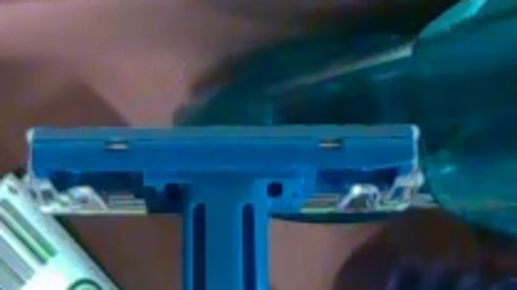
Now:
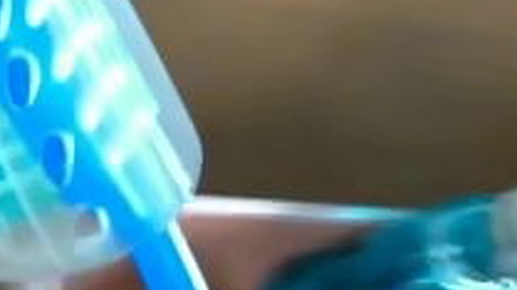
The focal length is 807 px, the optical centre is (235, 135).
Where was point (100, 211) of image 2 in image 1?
moved
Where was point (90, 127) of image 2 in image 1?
moved
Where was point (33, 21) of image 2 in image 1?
moved
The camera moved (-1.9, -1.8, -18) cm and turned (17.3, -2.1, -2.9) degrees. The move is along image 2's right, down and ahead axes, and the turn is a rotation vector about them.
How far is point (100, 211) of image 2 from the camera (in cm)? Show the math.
In image 1: it moved, so can't triangulate
Estimated depth ≈ 7.3 cm
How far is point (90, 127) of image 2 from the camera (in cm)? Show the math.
In image 1: it moved, so can't triangulate
Estimated depth ≈ 7.1 cm
